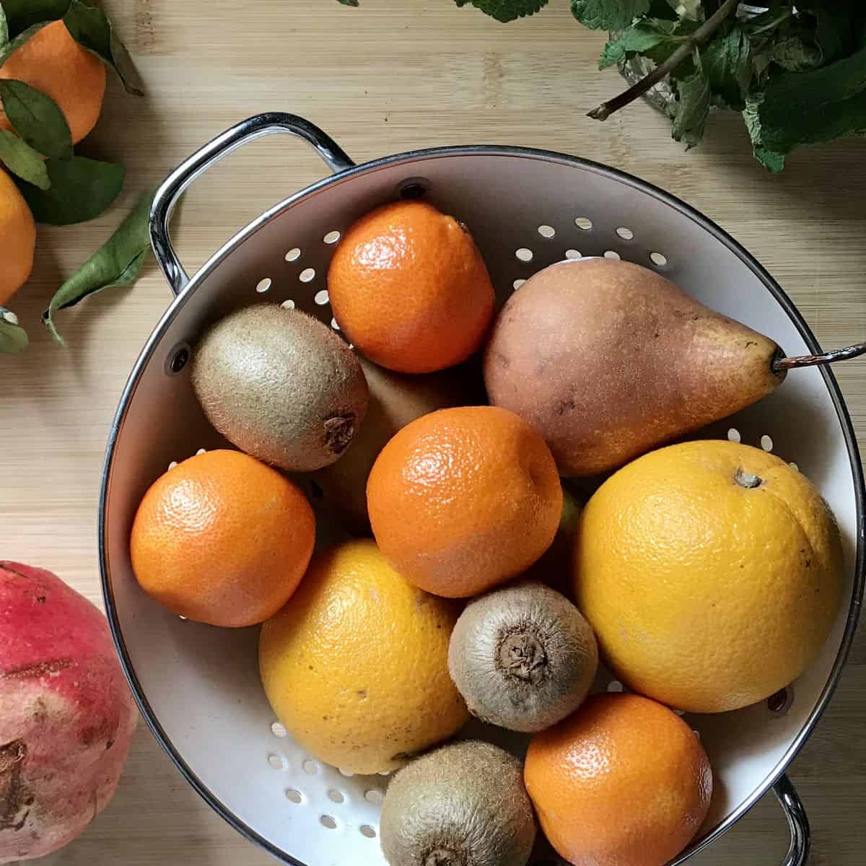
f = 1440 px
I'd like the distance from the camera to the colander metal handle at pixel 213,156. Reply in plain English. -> The depth of the colander metal handle at pixel 213,156 is 47.9 cm.
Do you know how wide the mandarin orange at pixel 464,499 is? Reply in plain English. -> From the image, the width of the mandarin orange at pixel 464,499 is estimated at 6.4 cm.
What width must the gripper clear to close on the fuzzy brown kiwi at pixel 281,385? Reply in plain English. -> The width across the fuzzy brown kiwi at pixel 281,385 works out to 5.0 cm.
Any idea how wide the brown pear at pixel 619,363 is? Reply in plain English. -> The physical width of the brown pear at pixel 619,363 comes out to 7.2 cm.
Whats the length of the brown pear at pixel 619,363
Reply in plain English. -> At its longest, the brown pear at pixel 619,363 measures roughly 10.2 cm.
